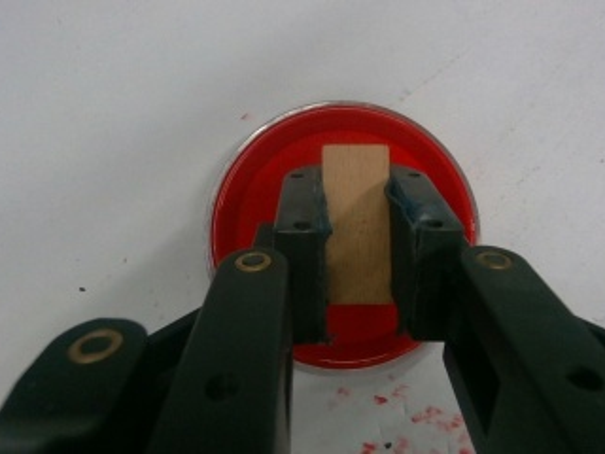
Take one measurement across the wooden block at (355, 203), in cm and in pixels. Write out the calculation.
Physical span ≈ 3.9 cm
Endpoints: (355, 146), (357, 303)
Span in the image = √((357 − 355)² + (303 − 146)²) = 157 px
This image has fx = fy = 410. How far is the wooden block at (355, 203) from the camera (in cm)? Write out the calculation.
Distance from the camera = focal length × physical span / span in the image = 410 × 3.9 / 157 = 10.2 cm
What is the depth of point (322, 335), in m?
0.085
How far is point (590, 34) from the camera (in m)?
0.141
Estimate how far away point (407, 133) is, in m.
0.122
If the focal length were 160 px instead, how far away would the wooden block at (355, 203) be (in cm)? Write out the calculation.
Distance from the camera = focal length × physical span / span in the image = 160 × 3.9 / 157 = 4.0 cm
